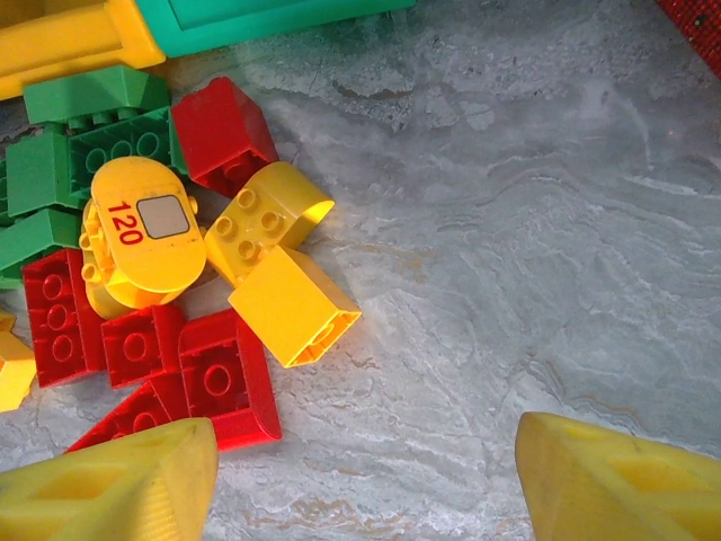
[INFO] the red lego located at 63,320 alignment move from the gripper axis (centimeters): left 15.1, down 4.5
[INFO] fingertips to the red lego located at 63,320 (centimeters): 19.8
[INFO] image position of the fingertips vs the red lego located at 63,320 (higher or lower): lower
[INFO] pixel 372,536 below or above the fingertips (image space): below
